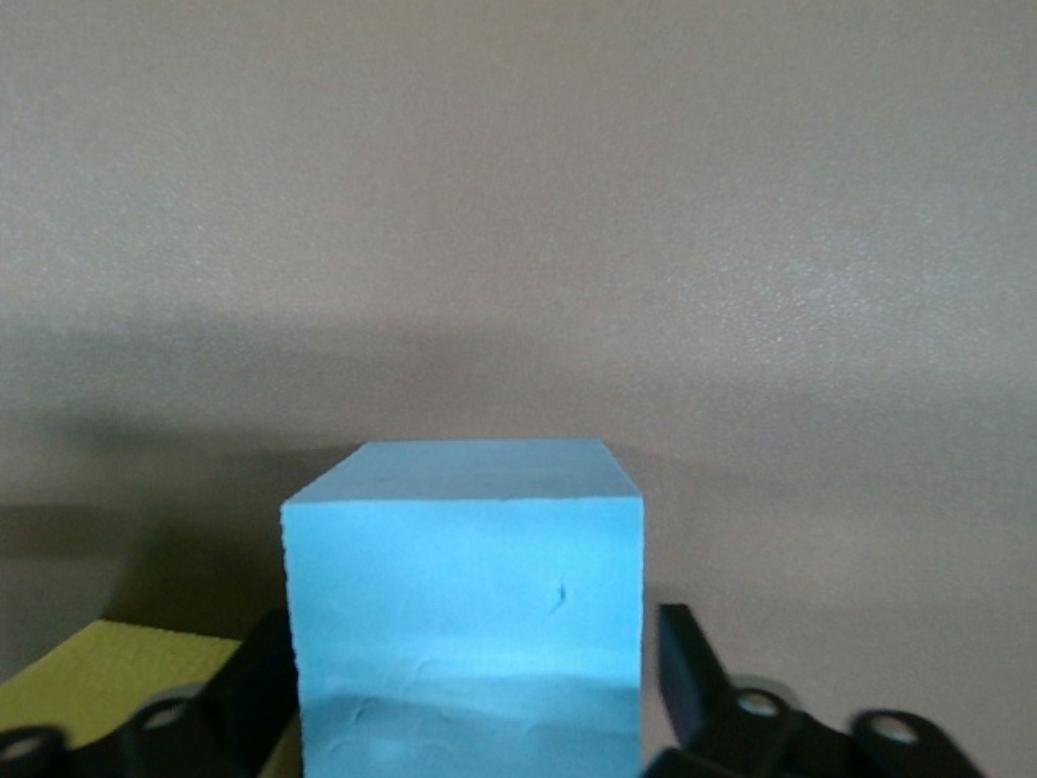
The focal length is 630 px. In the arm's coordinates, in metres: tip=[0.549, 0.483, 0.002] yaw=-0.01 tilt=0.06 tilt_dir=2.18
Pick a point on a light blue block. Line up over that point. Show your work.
Light blue block: pixel (467, 608)
Going straight down, the gripper lands at: (481, 619)
Gap right in the image ≈ 0.003 m
Gap up in the image ≈ 0.028 m
Image right, in the arm's axes = (cos(yaw), sin(yaw)) = (cos(-0.01), sin(-0.01)) = (1.000, -0.010)
Image up, in the arm's axes = (-sin(yaw), cos(yaw)) = (0.010, 1.000)
Move = gap right × image right + gap up × image up = 0.003 × (1.000, -0.010) + 0.028 × (0.010, 1.000) = (0.003, 0.028) m
New position = tip + move = (0.549, 0.483) + (0.003, 0.028) = (0.552, 0.511) m
Length of the move = √(0.003² + 0.028²) = 0.028 m
Lined up before moving (within 0.02 m)? 0.028 ≥ 0.02, so no
